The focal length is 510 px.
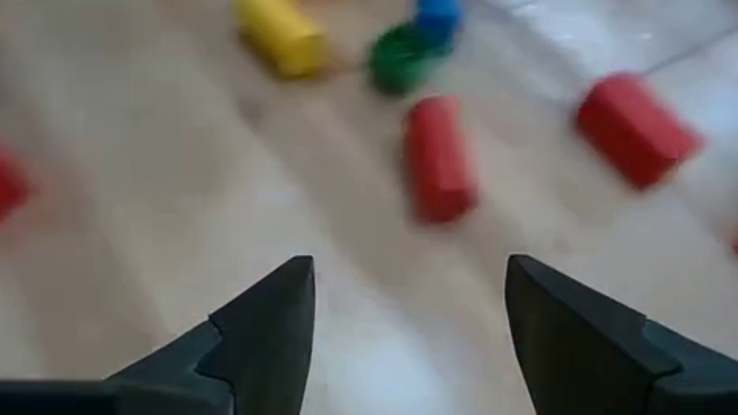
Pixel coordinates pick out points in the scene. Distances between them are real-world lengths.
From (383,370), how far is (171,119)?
6.89 inches

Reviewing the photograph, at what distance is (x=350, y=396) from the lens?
0.218m

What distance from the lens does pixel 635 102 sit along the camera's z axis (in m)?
0.282

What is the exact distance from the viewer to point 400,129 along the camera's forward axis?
0.965 feet

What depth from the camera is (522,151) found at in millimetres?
296

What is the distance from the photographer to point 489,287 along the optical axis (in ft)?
0.823

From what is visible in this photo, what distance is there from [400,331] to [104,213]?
0.153m

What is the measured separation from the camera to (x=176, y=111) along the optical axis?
0.926ft

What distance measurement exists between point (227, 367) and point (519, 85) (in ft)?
0.985

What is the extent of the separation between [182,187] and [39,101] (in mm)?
100

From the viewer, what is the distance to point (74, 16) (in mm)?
310

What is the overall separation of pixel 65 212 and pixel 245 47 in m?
0.142

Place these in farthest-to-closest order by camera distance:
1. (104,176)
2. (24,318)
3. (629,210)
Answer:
1. (629,210)
2. (104,176)
3. (24,318)

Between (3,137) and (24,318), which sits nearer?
(24,318)

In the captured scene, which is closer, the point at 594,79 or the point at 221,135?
the point at 221,135

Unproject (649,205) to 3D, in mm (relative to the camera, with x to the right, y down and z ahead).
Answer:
(157, -1, 287)

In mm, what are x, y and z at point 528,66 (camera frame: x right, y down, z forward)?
(105, -93, 333)

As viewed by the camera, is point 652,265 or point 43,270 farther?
point 652,265

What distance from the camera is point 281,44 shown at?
11.40 inches

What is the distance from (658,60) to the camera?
0.352 m

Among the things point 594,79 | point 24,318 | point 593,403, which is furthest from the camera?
point 594,79

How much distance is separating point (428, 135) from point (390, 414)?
0.437ft

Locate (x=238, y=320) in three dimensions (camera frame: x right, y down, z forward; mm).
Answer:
(-19, 17, 76)
